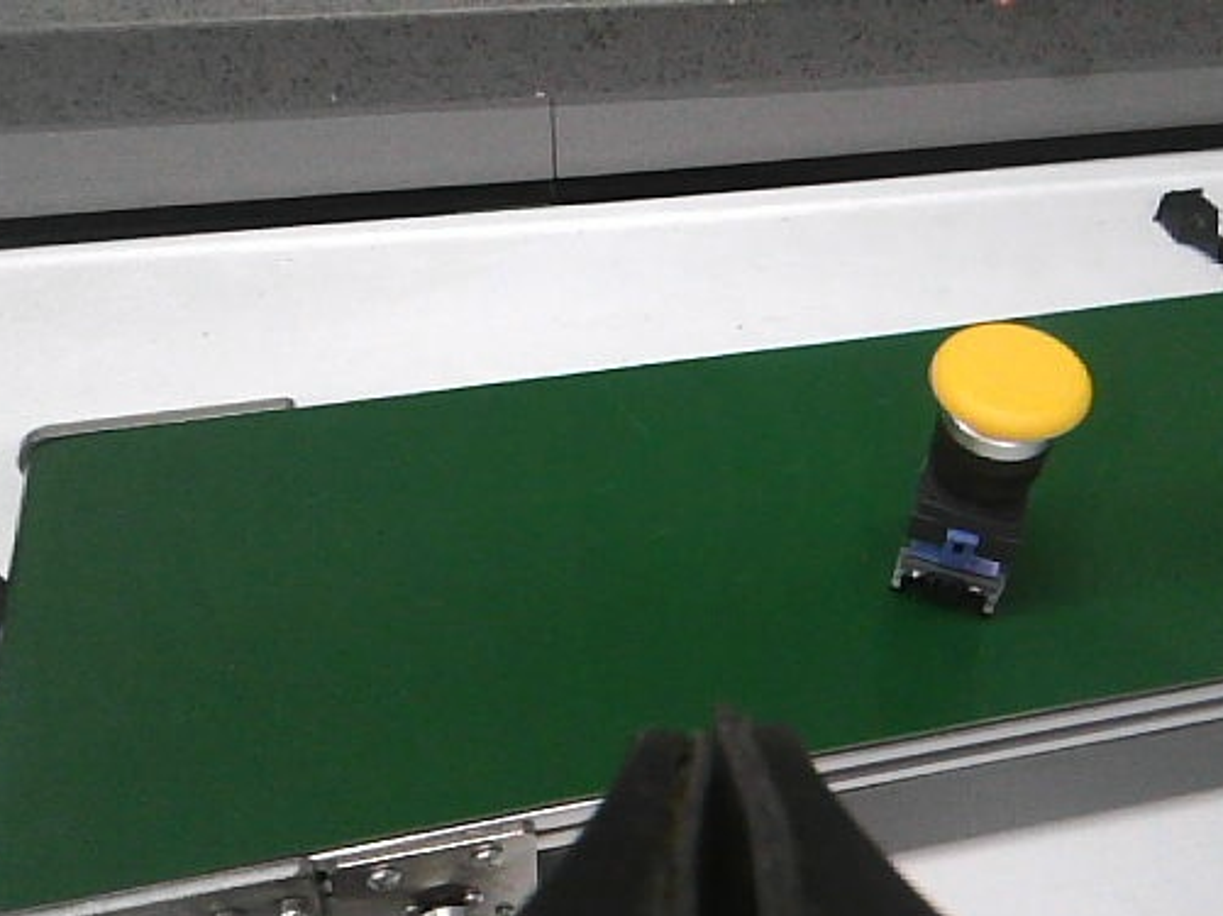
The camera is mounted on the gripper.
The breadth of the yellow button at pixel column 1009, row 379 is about 1.4 in.
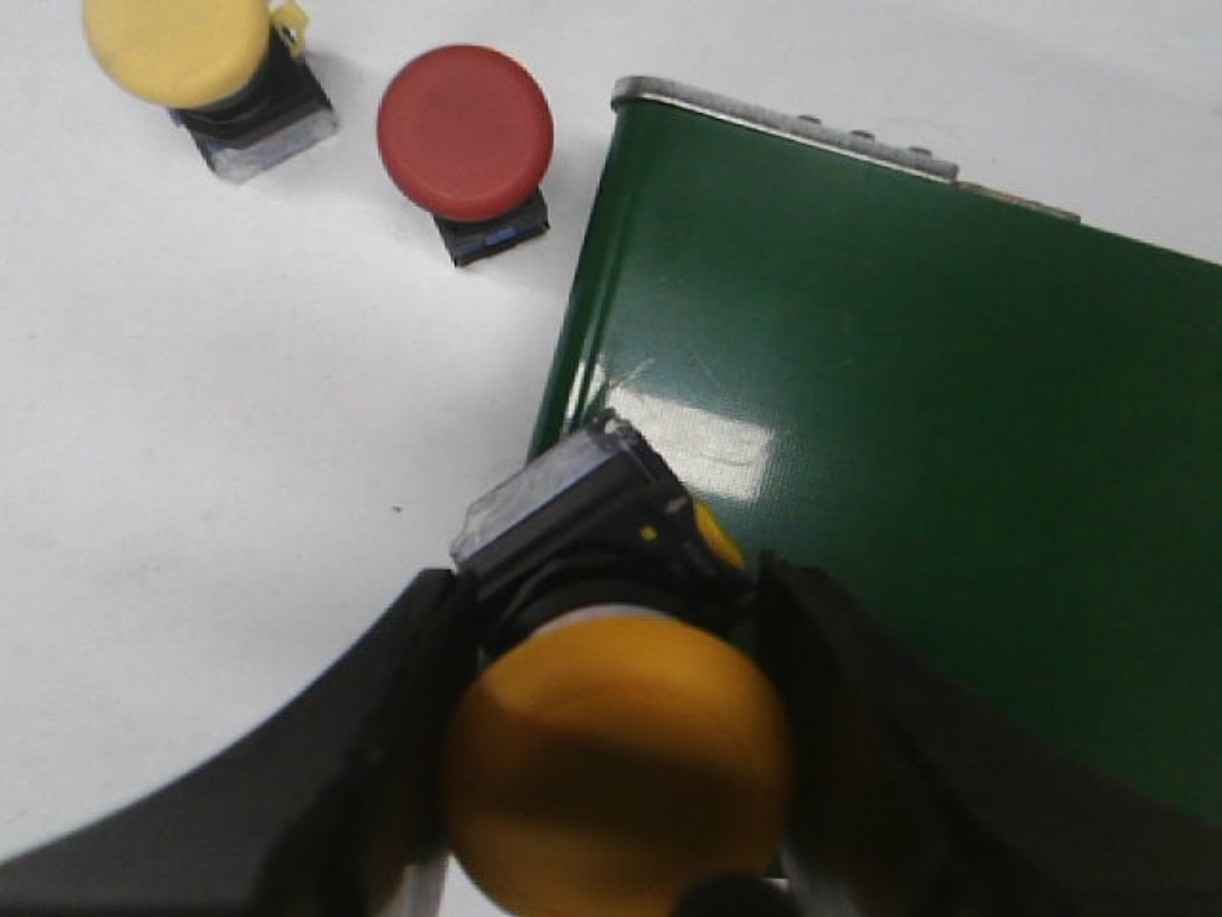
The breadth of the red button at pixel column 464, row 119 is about 1.5 in.
